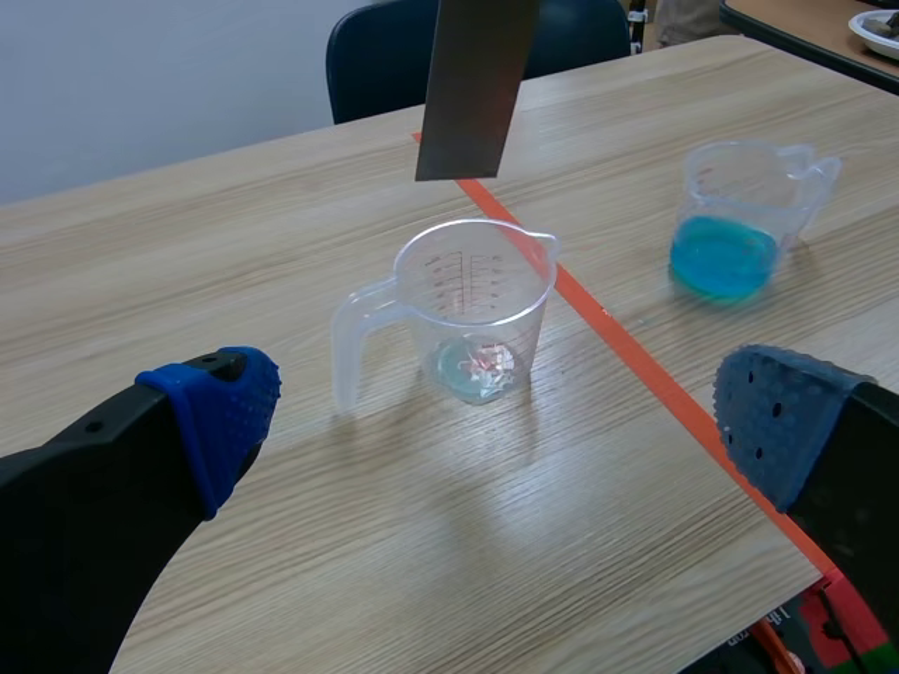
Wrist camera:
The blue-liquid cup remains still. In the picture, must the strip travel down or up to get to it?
up
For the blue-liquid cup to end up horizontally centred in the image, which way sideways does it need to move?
left
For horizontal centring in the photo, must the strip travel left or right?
left
